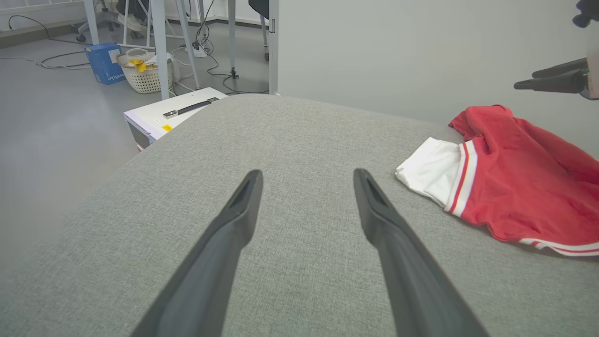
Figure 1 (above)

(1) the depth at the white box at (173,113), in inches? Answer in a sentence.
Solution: The camera is 26.2 inches from the white box at (173,113).
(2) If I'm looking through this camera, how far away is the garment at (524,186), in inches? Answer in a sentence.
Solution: It's roughly 9.9 inches from the lens.
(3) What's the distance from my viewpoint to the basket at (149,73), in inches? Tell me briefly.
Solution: Maybe 40.1 inches.
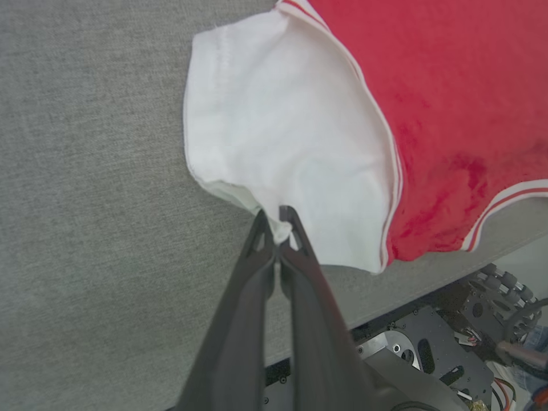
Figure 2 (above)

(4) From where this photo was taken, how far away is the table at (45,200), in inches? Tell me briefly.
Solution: 4.4 inches, roughly.
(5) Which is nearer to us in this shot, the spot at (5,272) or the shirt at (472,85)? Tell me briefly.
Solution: The spot at (5,272), I think.
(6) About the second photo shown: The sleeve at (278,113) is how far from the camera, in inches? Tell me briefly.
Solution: Roughly 5.5 inches.
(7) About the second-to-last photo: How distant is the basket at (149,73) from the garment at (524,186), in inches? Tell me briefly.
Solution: roughly 50.7 inches
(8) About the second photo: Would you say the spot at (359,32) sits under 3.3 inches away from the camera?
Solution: no
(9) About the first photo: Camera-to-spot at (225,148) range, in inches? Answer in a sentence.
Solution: I'd say 11.4 inches.
